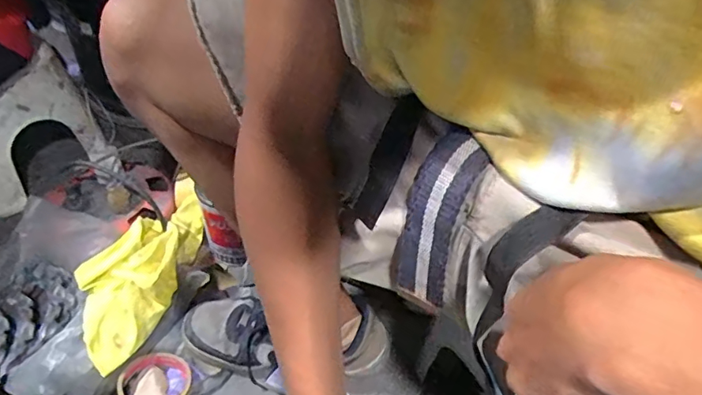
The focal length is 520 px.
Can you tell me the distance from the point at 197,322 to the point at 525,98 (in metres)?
0.514

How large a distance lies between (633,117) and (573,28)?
0.186 ft

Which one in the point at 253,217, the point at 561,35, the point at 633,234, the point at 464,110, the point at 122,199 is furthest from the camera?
the point at 122,199

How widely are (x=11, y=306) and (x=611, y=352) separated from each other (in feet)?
2.384

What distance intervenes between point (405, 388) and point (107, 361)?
0.368 metres

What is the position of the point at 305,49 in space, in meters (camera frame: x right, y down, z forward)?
(-0.029, -0.093, 0.325)

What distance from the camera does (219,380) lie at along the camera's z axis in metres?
0.654

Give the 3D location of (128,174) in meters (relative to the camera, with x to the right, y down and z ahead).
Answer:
(-0.354, -0.036, 0.809)

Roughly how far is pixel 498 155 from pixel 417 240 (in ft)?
0.282

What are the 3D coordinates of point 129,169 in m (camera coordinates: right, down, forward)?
(-0.355, -0.044, 0.816)

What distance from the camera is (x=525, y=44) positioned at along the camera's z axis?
0.908ft

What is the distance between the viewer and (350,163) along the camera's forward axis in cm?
42.1

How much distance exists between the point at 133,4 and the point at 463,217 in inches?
12.32

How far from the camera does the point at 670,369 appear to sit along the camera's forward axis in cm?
18.1

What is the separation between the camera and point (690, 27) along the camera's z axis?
0.220 metres

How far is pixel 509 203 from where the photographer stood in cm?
32.1

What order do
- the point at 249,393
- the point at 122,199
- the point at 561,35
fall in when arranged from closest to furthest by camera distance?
the point at 561,35 < the point at 249,393 < the point at 122,199

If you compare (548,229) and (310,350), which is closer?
(548,229)

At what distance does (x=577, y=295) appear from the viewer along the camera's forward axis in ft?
0.712

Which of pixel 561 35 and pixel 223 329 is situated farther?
pixel 223 329

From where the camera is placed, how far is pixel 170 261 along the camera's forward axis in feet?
2.216

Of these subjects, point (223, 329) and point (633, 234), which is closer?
point (633, 234)

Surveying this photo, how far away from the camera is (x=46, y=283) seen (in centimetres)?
67.9
